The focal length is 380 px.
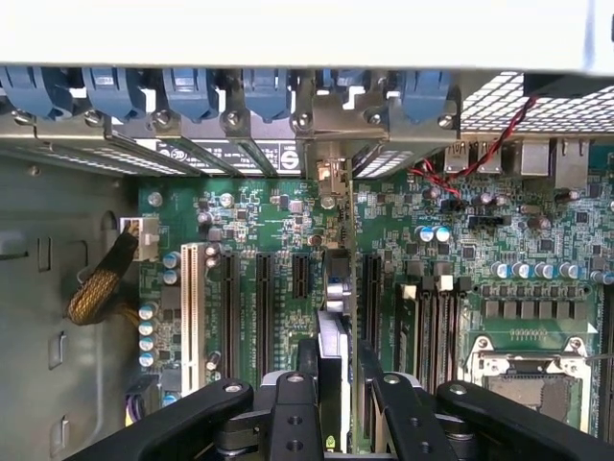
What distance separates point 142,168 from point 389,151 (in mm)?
122

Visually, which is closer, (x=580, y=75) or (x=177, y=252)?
(x=580, y=75)

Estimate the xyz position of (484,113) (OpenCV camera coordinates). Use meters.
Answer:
(0.071, -0.048, 0.149)

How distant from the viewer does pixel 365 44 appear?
6.6 cm

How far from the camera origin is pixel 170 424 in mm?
83

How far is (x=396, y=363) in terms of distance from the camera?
0.728 feet

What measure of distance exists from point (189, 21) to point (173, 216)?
0.546 feet

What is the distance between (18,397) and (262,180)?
0.481 feet

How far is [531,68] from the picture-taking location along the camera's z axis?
2.64 inches

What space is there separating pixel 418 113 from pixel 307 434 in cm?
8.2

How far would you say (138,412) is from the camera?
19.4cm

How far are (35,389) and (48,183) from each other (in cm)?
8.3

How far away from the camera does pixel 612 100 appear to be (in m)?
0.122

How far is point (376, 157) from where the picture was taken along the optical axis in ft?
0.440

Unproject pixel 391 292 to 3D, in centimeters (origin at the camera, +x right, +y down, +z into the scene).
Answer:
(5.0, 3.4, 22.1)

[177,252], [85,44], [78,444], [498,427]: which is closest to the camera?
[85,44]

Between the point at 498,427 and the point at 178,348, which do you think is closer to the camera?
the point at 498,427

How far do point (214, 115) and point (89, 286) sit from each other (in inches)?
3.78

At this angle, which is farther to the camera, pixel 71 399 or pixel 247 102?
pixel 71 399

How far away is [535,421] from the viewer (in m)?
0.084

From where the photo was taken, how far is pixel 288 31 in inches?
2.60

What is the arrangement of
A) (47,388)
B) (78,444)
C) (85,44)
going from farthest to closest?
(78,444) → (47,388) → (85,44)

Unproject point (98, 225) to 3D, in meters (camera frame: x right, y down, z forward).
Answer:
(-0.107, -0.005, 0.193)
